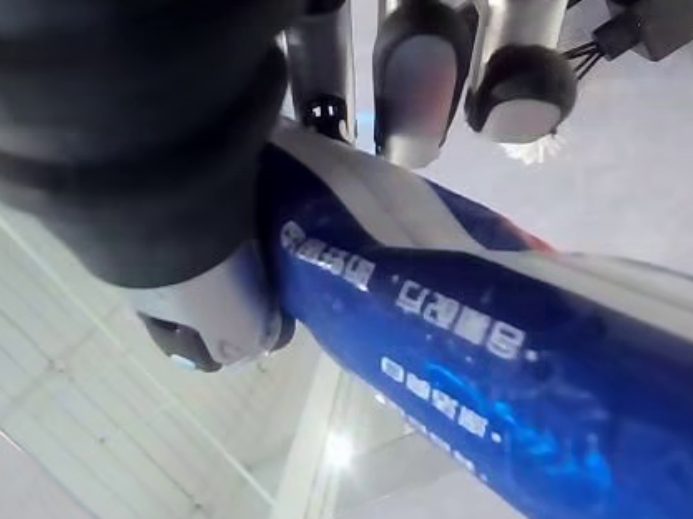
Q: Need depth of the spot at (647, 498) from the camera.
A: 6 centimeters
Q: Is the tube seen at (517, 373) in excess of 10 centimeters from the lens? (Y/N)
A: N
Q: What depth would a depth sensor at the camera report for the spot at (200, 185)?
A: 7 centimeters
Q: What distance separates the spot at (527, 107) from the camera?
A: 11 centimeters
